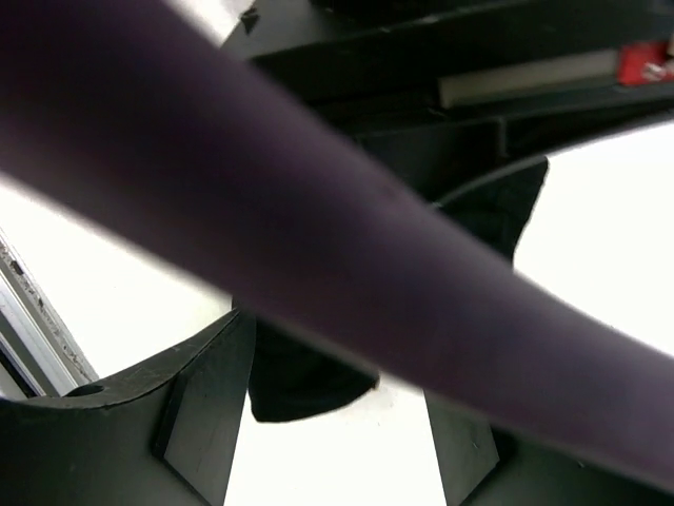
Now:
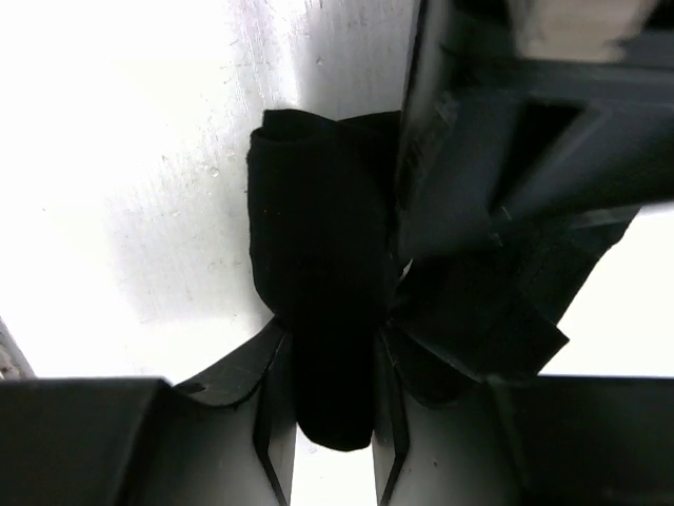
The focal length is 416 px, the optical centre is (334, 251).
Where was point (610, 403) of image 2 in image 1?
on the gripper
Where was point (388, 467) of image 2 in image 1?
on the gripper
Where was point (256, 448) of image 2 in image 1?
on the gripper
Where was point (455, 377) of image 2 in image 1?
on the gripper
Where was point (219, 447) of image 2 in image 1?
on the gripper
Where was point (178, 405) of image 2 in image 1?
on the gripper
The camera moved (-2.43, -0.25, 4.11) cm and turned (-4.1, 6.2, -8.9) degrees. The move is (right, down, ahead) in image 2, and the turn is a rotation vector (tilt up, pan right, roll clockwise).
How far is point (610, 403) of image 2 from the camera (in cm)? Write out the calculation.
Same point in image 1: it moves with the camera, so can't triangulate
Depth ≈ 3.3 cm
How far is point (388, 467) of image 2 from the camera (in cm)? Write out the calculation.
Same point in image 1: it moves with the camera, so can't triangulate
Depth ≈ 8.5 cm
